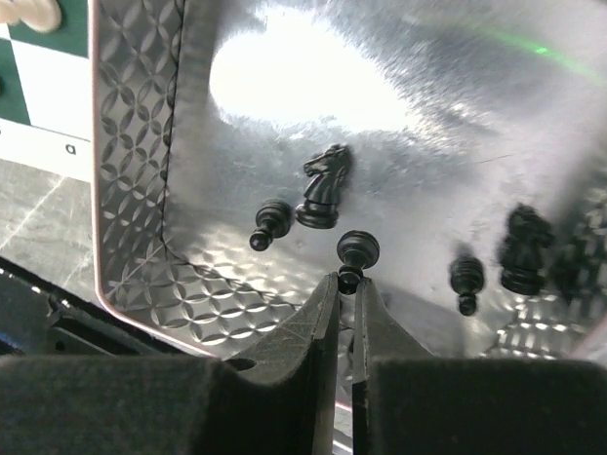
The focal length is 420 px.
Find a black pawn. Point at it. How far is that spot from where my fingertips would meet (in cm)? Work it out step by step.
Where the fingertips would meet: pixel (348, 285), depth ≈ 14.9 cm
Black pawn: pixel (272, 219), depth ≈ 18.1 cm
Forward = object depth - fingertip depth = 18.1 - 14.9 = 3.2 cm
Right of the fingertips ≈ -3.3 cm
Down from the fingertips ≈ -2.4 cm
Total distance = √(forward² + right² + down²) = √(3.2² + (-3.3)² + (-2.4)²) = 5.2 cm
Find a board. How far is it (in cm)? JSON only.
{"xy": [27, 127], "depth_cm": 19.1}
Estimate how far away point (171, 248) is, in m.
0.209
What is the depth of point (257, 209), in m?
0.191
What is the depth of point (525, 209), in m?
0.169
